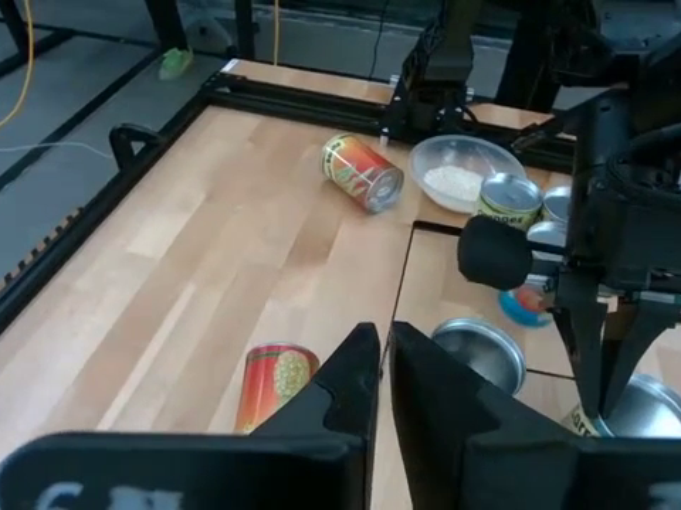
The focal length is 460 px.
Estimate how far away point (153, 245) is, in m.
0.56
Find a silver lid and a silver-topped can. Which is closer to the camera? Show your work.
Silver lid: at (483, 347), depth ≈ 32.0 cm
Silver-topped can: at (511, 193), depth ≈ 51.5 cm
Comparison: 32.0 < 51.5
Answer: silver lid
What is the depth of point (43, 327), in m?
0.47
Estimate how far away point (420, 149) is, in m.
0.66
